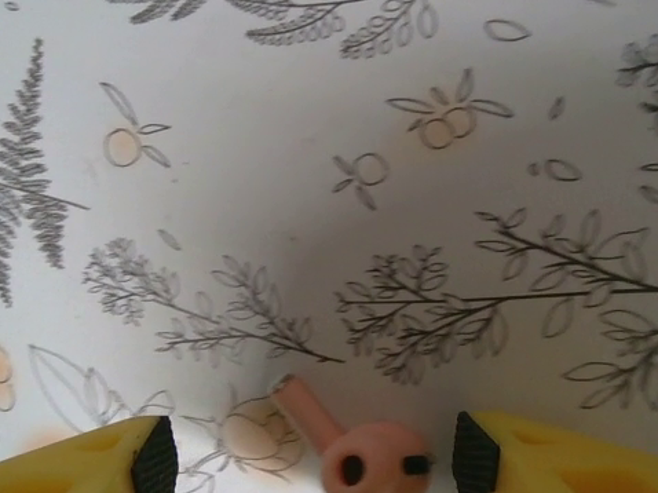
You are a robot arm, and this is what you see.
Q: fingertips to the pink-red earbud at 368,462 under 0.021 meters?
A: yes
